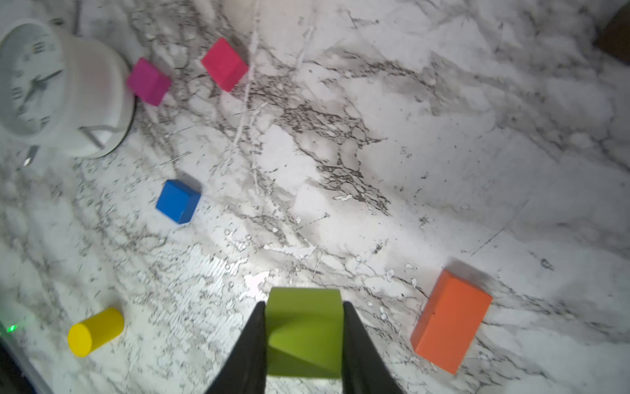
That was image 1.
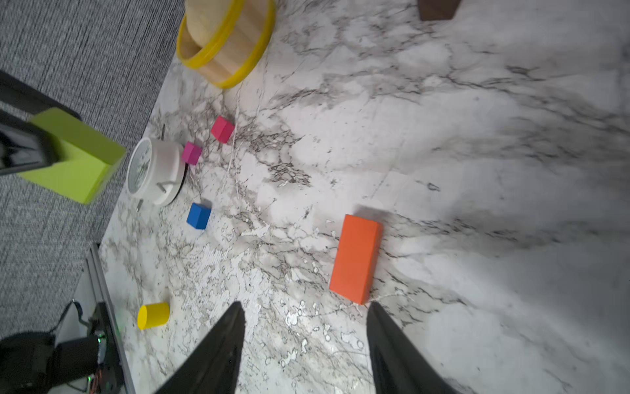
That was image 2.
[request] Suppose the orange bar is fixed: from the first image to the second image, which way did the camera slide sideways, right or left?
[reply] right
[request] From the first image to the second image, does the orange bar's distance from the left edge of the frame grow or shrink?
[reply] shrink
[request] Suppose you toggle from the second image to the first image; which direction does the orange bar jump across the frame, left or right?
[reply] right
